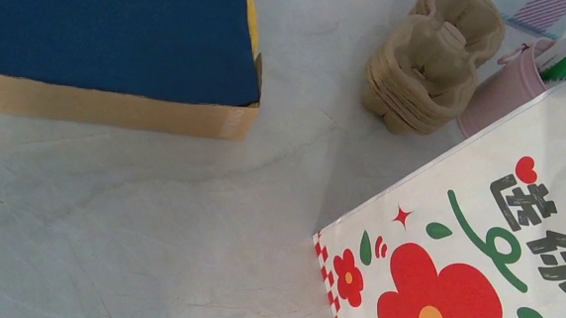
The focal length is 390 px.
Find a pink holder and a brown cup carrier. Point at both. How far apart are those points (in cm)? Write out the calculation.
Pink holder: pixel (517, 82), depth ≈ 43.2 cm
Brown cup carrier: pixel (423, 72), depth ≈ 43.7 cm
Gap across the image ≈ 10.5 cm
Depth gap = 43.7 - 43.2 = 0.5 cm
Straight-line distance = sqrt(gap across the image^2 + depth gap^2) = sqrt(10.5^2 + 0.5^2) = 10.5 cm
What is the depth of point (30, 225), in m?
0.276
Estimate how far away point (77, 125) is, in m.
0.310
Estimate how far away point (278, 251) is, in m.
0.350
